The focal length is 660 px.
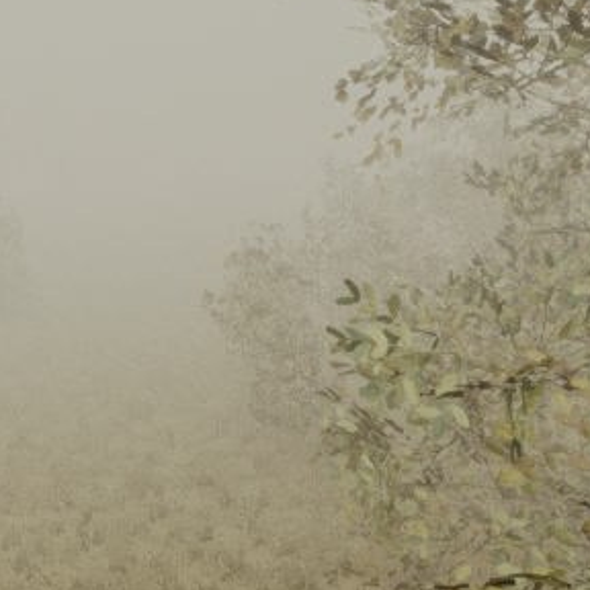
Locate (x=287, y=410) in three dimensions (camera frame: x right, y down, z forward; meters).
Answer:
(-0.31, 2.35, 14.91)

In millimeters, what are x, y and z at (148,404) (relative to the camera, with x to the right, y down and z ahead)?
(-3989, 2799, 17671)

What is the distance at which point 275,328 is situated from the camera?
48.7 feet

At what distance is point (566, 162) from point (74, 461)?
39.6 feet

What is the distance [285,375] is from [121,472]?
4048 mm

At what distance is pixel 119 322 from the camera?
79.7 ft

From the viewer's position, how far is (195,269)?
31498mm

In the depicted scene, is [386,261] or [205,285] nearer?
[386,261]

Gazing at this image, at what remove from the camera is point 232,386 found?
18.3 metres

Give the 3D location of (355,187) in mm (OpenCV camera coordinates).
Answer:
(1954, -3886, 23452)

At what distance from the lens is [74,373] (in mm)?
18758

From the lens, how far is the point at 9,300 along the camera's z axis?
2332 centimetres

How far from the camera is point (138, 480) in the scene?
13.8 m

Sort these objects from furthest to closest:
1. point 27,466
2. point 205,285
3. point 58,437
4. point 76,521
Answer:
1. point 205,285
2. point 58,437
3. point 27,466
4. point 76,521

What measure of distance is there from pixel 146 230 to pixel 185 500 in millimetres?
30333

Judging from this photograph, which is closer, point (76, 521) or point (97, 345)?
point (76, 521)

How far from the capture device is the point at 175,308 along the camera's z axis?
977 inches

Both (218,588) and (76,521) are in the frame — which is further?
(76,521)

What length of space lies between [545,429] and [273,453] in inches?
285

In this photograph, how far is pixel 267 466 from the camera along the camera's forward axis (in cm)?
1516

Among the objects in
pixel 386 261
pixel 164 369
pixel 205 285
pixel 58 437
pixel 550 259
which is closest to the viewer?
pixel 550 259

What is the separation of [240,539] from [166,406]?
5.83 m
